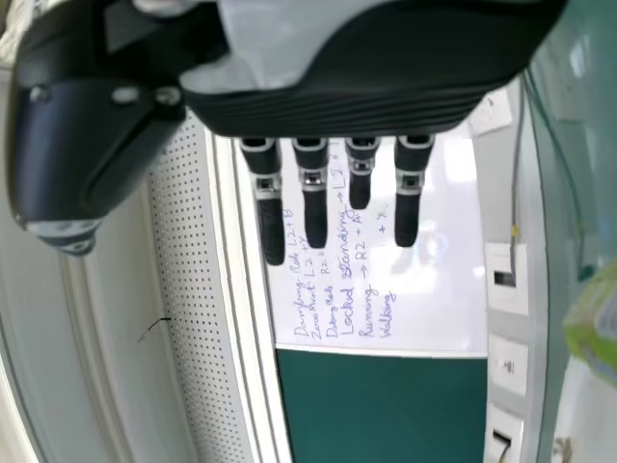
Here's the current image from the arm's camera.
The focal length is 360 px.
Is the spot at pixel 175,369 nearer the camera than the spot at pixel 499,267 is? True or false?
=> false
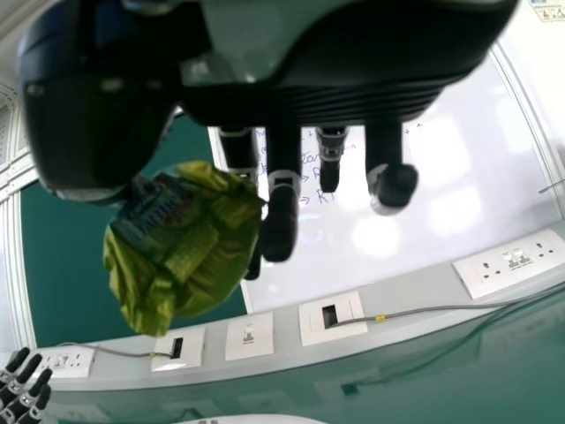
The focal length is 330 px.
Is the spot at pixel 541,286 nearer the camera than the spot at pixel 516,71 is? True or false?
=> true
